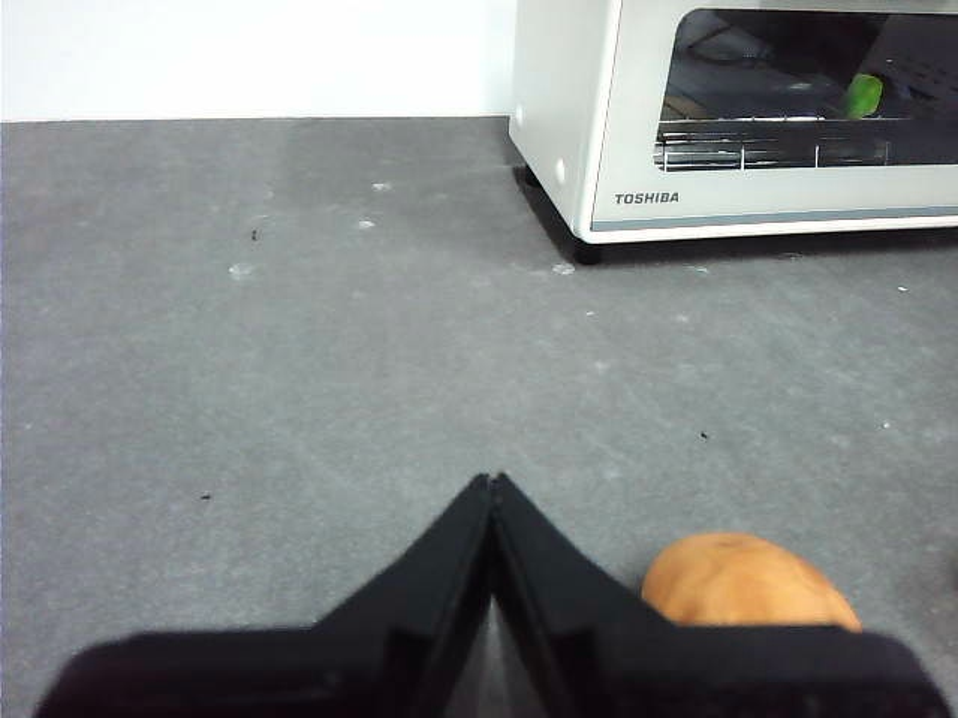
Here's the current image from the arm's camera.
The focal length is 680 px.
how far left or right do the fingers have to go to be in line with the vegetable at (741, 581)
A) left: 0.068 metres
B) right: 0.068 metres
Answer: B
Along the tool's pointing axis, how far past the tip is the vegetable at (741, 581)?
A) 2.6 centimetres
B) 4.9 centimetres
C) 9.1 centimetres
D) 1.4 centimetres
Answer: B
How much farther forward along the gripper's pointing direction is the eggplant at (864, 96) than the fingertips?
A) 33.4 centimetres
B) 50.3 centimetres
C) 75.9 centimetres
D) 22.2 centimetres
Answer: A
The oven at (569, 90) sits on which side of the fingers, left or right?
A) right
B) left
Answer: A
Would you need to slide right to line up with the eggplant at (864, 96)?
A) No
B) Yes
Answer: B
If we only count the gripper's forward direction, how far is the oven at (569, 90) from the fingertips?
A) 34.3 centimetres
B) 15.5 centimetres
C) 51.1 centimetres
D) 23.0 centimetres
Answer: A
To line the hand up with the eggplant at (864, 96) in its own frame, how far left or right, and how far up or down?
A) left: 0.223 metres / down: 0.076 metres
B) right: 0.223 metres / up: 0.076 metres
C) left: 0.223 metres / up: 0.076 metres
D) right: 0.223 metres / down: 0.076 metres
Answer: B
